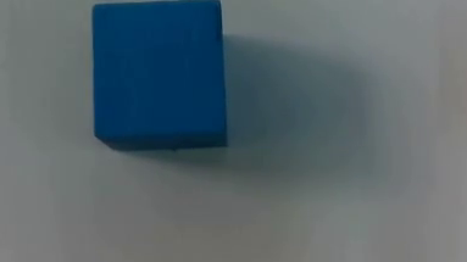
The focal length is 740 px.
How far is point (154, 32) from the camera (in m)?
0.281
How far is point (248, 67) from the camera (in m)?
0.327
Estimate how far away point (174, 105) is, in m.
0.275
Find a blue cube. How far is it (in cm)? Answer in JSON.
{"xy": [157, 49], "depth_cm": 28.0}
